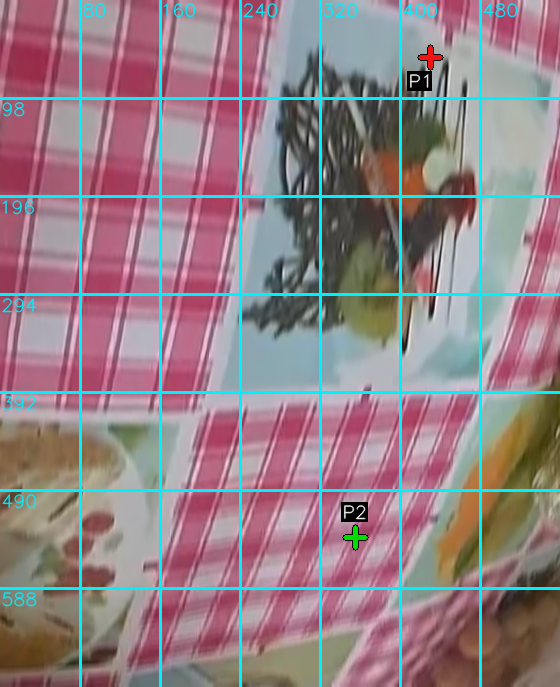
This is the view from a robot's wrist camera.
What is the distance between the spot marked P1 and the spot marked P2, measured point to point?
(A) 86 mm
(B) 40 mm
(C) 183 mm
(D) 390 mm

C

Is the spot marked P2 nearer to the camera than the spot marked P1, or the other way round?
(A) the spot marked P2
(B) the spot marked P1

B

